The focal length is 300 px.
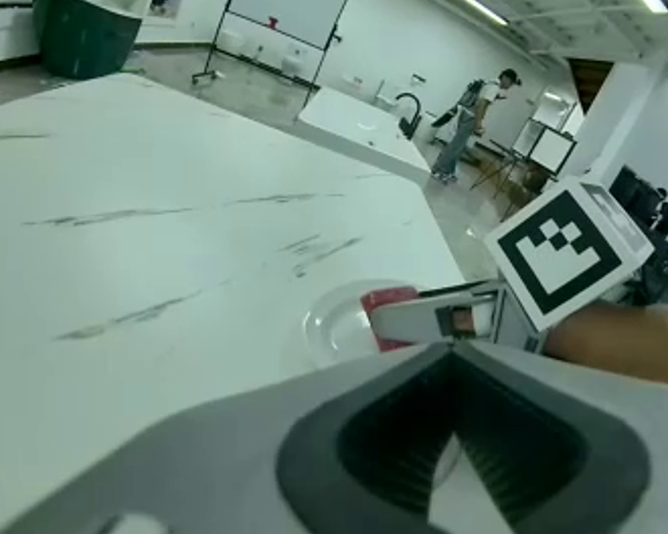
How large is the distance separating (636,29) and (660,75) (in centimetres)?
66.7

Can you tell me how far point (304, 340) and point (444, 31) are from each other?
215.68 inches

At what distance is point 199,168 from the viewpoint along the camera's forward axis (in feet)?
1.342

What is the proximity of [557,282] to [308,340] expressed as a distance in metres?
0.190

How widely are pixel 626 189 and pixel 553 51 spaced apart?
2.483 metres

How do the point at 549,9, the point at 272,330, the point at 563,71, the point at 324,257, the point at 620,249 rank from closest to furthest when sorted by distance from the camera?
1. the point at 620,249
2. the point at 272,330
3. the point at 324,257
4. the point at 549,9
5. the point at 563,71

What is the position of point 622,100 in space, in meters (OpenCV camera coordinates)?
(3.421, -1.938, 2.196)

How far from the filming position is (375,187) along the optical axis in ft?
1.918

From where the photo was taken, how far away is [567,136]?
7.569ft

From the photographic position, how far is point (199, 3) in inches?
141.80

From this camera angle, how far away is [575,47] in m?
2.651

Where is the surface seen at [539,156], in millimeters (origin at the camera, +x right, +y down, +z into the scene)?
(2155, -1132, 2591)

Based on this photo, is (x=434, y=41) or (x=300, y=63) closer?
(x=434, y=41)

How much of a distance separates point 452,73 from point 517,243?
5366 millimetres

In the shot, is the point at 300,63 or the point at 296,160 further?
the point at 300,63

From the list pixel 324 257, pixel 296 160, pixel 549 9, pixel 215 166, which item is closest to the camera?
pixel 324 257

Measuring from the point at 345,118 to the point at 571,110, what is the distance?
159.09 inches

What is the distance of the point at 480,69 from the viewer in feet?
12.912

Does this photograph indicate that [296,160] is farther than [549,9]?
No

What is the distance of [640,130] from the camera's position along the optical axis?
78.81 inches

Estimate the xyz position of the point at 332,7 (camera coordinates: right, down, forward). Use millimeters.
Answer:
(-221, -2721, 2615)

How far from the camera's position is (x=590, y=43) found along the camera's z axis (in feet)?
7.858

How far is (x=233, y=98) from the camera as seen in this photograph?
10.179 ft
